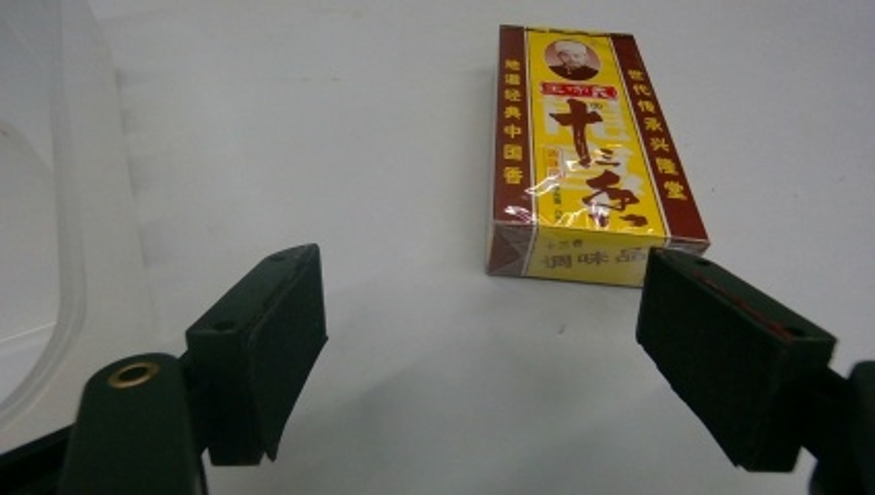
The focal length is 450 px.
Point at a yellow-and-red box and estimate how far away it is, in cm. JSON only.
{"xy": [593, 201], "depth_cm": 12.8}
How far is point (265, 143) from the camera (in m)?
0.178
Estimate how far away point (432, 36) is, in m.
0.238
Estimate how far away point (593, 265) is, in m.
0.131
